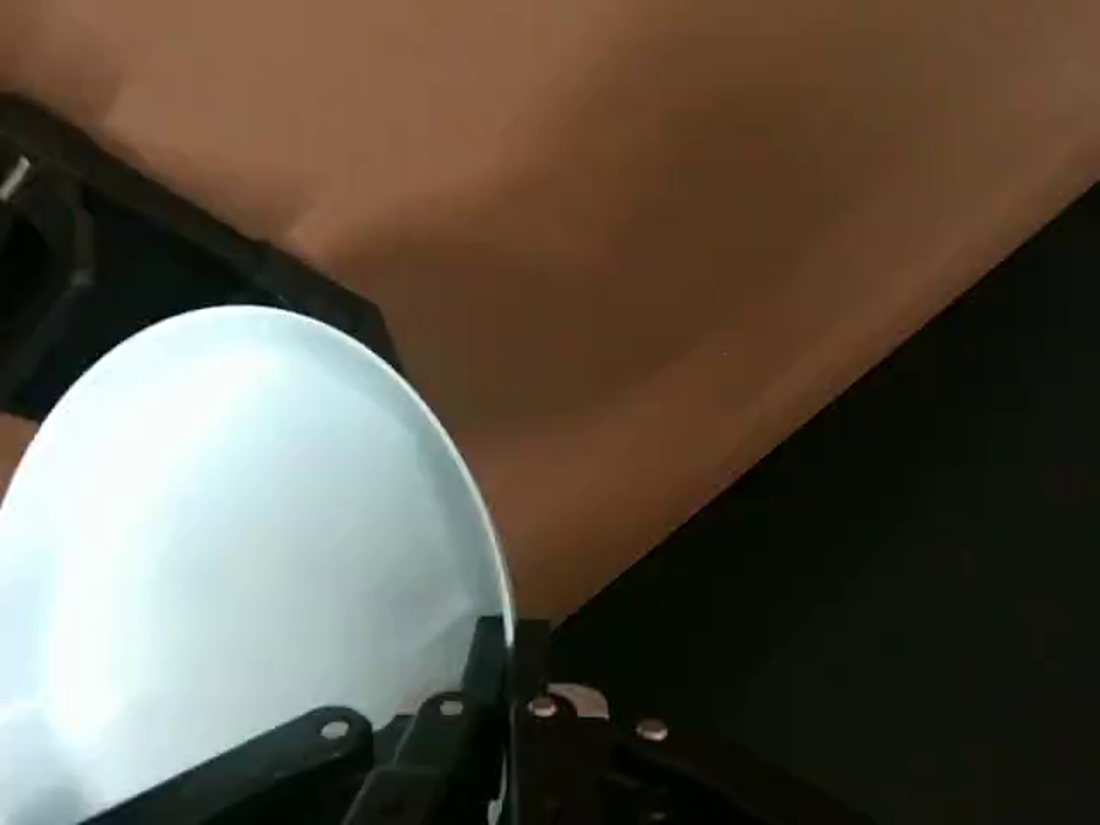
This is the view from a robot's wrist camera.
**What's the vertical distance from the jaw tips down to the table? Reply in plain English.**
The fingertips are 20.4 cm off the table.

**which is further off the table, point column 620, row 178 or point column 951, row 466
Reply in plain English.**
Of point column 620, row 178 and point column 951, row 466, point column 951, row 466 is higher.

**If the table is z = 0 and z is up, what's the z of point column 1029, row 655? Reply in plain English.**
Measured up from the table, point column 1029, row 655 is at 22.8 cm.

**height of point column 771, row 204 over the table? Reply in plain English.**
Measured up from the table, point column 771, row 204 is at 0.0 cm.

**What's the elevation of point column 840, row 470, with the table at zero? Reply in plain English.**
Point column 840, row 470 is 5.2 cm above the table.

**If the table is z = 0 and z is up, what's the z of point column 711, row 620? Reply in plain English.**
Relative to the table, the height of point column 711, row 620 is 8.7 cm.

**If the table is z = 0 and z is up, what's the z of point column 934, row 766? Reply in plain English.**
Point column 934, row 766 is 25.3 cm above the table.

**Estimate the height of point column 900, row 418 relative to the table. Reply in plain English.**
Point column 900, row 418 is 4.9 cm above the table.

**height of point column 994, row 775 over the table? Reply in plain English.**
Relative to the table, the height of point column 994, row 775 is 27.3 cm.

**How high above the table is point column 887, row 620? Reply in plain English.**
Point column 887, row 620 is 16.4 cm above the table.

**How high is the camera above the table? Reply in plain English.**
The lens's height over the table is 26.7 cm.

